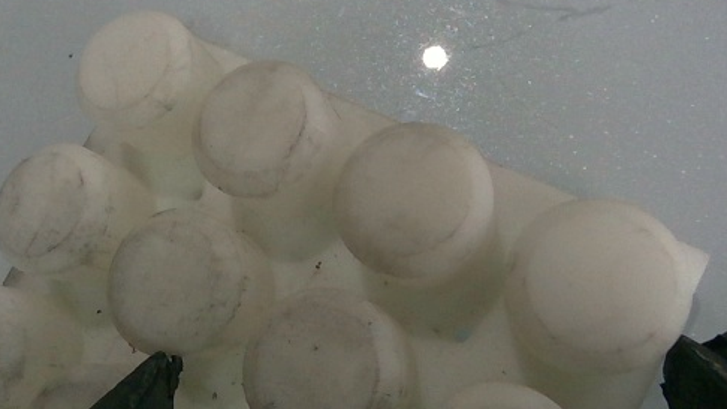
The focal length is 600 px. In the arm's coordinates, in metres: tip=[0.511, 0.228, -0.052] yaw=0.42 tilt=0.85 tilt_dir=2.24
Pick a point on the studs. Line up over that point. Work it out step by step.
Studs: pixel (415, 201)
Going straight down, the gripper lands at: (391, 358)
Gap right in the picture: about 0.006 m
Gap up in the picture: about 0.025 m
Picture right, in the arm's axes = (cos(yaw), sin(yaw)) = (cos(0.42), sin(0.42)) = (0.913, 0.408)
Picture up, in the arm's axes = (-sin(yaw), cos(yaw)) = (-0.408, 0.913)
Move = gap right * picture right + gap up * picture up = 0.006 * (0.913, 0.408) + 0.025 * (-0.408, 0.913) = (-0.005, 0.025) m
New position = tip + move = (0.511, 0.228) + (-0.005, 0.025) = (0.506, 0.253) m
Distance to move = sqrt((-0.005)^2 + 0.025^2) = 0.025 m
Already lined up (within 0.02 m)? 0.025 >= 0.02, so no
